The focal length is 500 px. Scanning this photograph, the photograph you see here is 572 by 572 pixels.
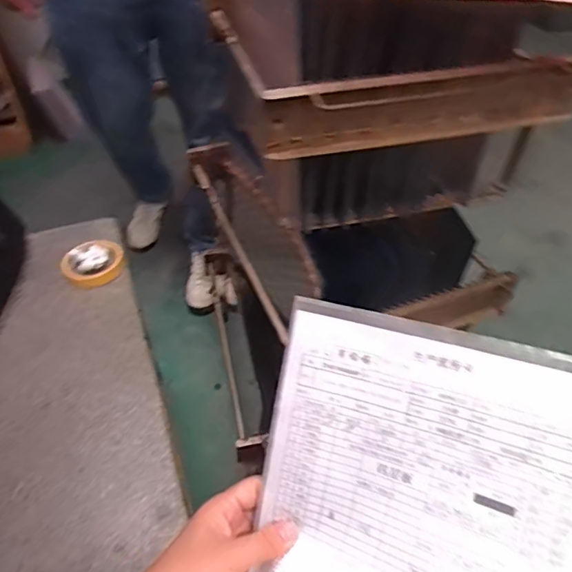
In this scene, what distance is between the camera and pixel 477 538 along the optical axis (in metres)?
0.32

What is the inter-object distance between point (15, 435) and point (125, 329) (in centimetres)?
18.8

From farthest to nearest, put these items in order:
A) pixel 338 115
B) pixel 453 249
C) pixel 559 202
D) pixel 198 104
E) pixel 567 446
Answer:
pixel 559 202 → pixel 198 104 → pixel 453 249 → pixel 338 115 → pixel 567 446

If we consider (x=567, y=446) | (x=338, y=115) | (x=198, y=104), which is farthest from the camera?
(x=198, y=104)

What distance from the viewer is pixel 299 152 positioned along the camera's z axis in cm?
59.0

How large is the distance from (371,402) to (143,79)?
0.95m

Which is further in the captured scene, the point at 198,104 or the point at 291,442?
the point at 198,104

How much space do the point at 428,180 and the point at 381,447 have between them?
17.67 inches

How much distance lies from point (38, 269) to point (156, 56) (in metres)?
0.52

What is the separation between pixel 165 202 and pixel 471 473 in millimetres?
1333

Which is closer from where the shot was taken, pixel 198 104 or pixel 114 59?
pixel 114 59

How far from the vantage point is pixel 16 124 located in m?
1.58

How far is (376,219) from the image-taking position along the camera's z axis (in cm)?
71.1

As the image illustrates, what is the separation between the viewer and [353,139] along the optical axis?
1.953 feet

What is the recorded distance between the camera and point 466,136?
2.125 feet

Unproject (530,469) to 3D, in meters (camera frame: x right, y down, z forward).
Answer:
(0.150, 0.112, 0.306)

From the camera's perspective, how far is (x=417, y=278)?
2.283 feet

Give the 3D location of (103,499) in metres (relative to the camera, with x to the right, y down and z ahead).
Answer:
(-0.203, 0.238, 0.555)

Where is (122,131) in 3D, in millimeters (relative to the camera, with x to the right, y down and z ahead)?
(-396, -373, 1208)

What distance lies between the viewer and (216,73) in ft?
3.40

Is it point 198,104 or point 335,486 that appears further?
point 198,104

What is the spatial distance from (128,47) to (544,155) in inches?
69.10

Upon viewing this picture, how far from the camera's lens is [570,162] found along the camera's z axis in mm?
1993
